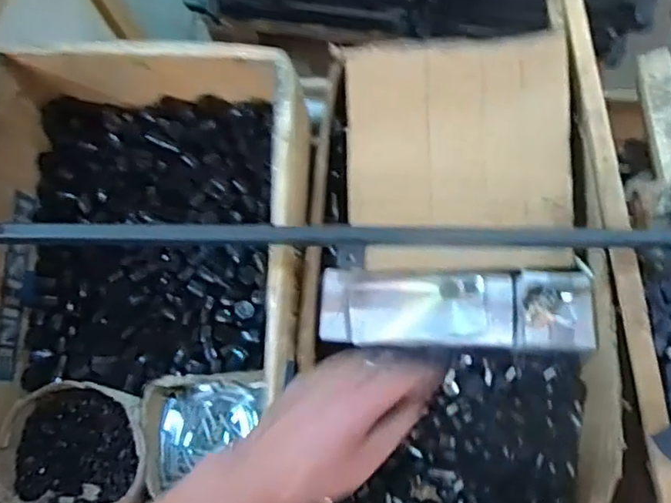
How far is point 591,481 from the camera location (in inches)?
25.18

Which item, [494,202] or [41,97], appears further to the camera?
[41,97]

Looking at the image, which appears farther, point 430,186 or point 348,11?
point 348,11

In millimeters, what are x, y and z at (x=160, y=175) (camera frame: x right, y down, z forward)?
(-223, -98, 810)

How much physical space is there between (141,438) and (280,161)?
350mm

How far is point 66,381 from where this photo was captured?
73.3 cm

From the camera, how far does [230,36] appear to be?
1570 millimetres

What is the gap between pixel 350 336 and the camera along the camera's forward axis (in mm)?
715

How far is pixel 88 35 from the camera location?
126.4 centimetres

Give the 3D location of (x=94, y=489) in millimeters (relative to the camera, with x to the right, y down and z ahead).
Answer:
(-274, 272, 719)

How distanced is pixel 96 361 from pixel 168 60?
0.38m

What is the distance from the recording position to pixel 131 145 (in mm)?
824

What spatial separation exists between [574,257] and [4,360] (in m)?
0.67

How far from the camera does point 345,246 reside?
61.7cm

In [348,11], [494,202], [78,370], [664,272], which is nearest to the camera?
[664,272]

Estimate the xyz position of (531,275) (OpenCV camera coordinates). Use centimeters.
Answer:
(22.2, 2.7, 68.0)

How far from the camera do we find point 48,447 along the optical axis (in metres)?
0.74

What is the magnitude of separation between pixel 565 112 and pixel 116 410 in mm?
618

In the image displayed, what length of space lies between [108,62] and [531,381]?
2.053 feet

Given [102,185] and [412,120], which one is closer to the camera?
[412,120]

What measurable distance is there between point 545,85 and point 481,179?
0.414 feet

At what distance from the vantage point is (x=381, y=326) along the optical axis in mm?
723

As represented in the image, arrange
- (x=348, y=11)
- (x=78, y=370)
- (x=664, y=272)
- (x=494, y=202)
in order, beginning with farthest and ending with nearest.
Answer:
(x=348, y=11), (x=78, y=370), (x=494, y=202), (x=664, y=272)
